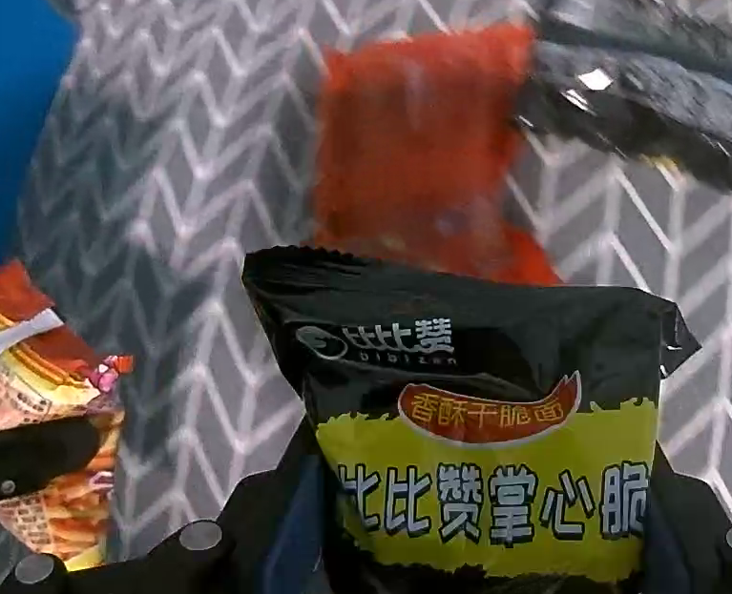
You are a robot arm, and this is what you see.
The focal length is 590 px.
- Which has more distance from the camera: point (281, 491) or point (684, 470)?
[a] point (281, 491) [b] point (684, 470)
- [b]
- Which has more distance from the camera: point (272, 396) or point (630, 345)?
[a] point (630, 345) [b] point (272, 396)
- [b]
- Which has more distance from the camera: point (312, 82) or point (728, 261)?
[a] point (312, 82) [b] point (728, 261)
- [a]
